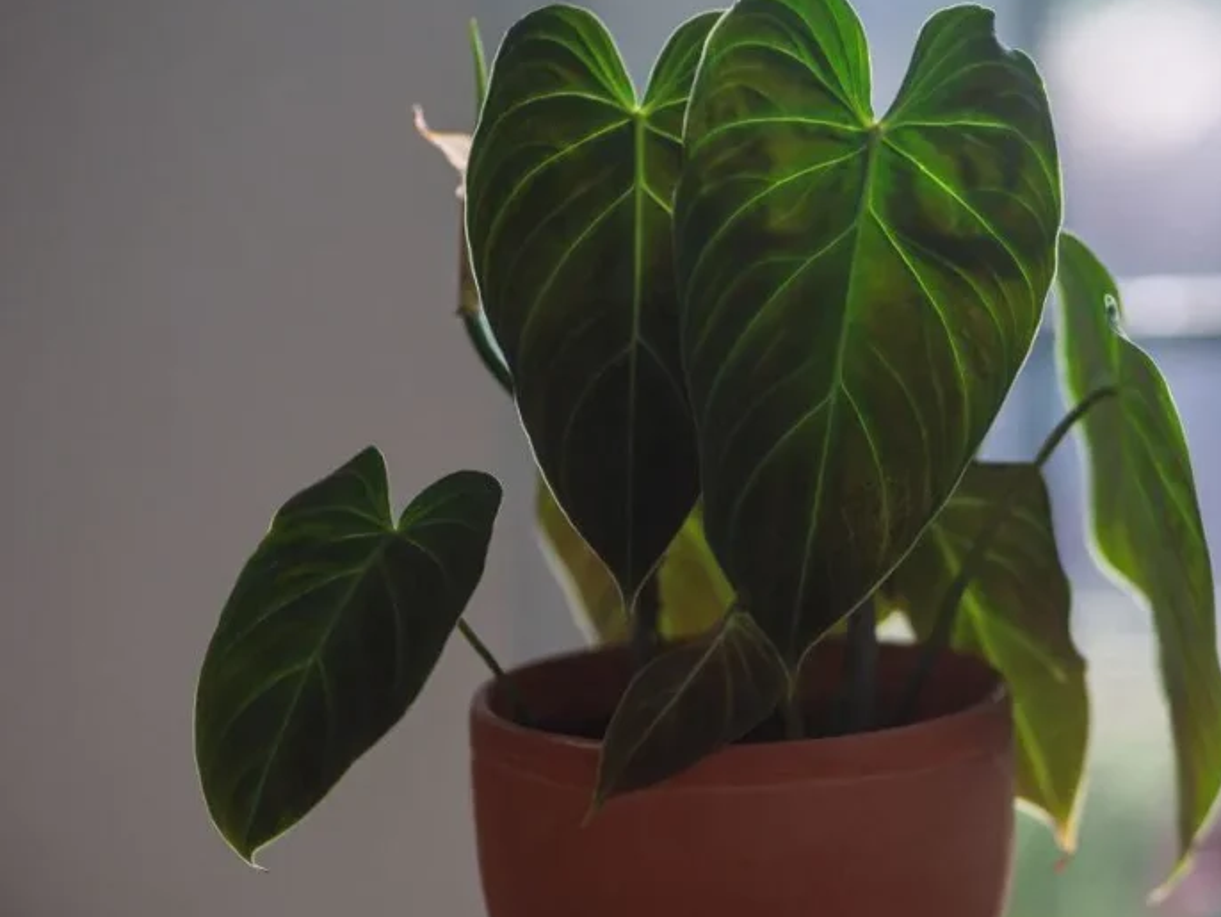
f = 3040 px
**The spot at pixel (534, 157) is how far from the large green leaf at (851, 285) (metres)?**
Somewhere around 0.112 m.

**Depth to the terracotta pot at (748, 880), please. Use metres.**
0.872 m from the camera.

**What is the distance between the camera and the spot at pixel (833, 803) (metres)?**
Estimated at 0.876 m.

